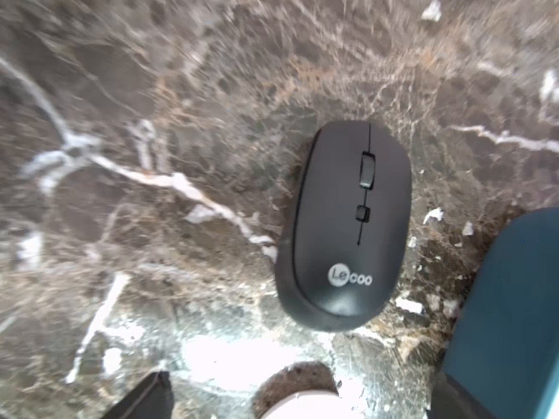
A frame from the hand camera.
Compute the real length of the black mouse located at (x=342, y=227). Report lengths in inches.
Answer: 3.7 in
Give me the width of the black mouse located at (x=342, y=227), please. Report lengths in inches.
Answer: 2.2 in
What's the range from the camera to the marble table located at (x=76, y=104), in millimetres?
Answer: 124 mm
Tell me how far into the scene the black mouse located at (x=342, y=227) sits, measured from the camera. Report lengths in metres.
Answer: 0.123 m
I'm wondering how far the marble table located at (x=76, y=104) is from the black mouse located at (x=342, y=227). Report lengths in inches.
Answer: 5.0 in
